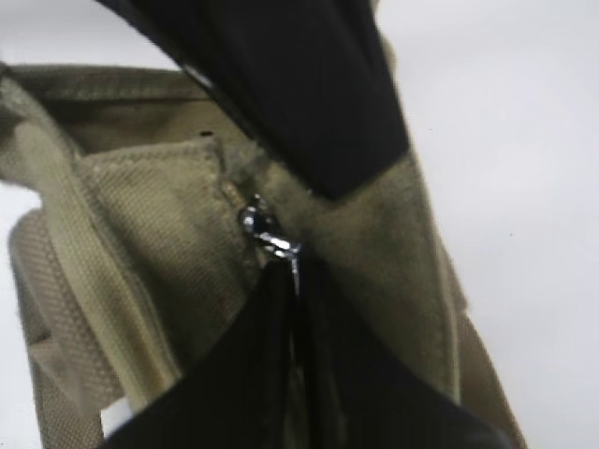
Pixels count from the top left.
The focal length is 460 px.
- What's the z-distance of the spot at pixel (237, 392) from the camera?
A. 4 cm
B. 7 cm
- B.
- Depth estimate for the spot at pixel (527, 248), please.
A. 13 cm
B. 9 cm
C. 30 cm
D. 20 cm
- C.
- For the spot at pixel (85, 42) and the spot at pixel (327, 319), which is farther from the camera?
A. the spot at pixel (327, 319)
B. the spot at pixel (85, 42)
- B.
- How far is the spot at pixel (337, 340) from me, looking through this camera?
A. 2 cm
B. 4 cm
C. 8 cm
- C.
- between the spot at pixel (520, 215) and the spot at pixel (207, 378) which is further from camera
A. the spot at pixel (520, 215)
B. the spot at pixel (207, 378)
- A.
